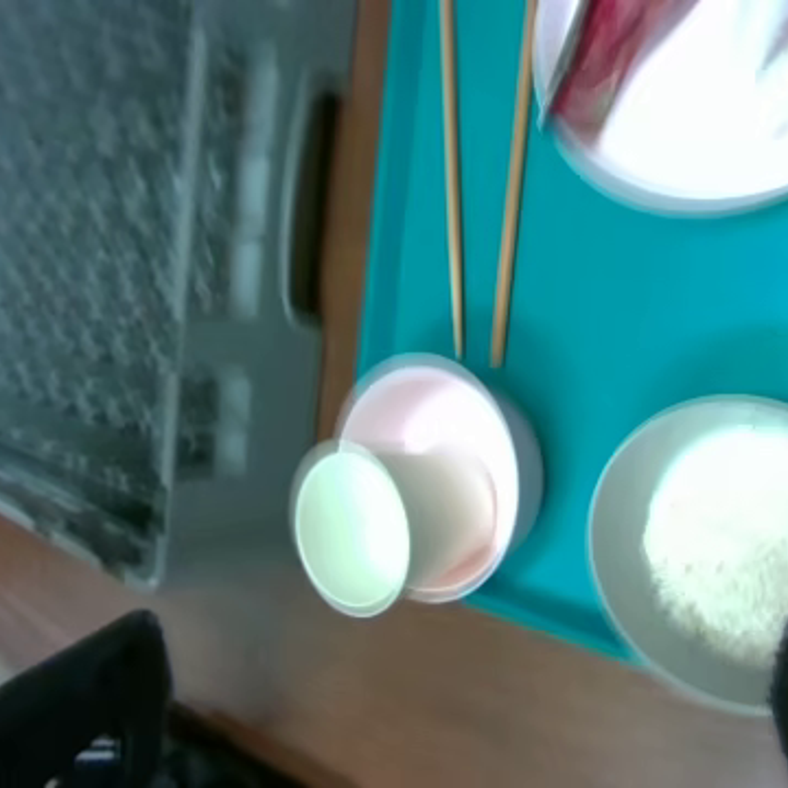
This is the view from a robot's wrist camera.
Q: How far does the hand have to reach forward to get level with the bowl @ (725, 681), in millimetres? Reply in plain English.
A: The forward distance from the fingertips along the gripper's axis to the bowl @ (725, 681) is 143 mm.
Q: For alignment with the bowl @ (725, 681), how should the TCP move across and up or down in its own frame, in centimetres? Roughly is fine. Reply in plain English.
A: Aligning the claw with the bowl @ (725, 681) in the gripper frame takes 10 cm to the right and 16 cm down.
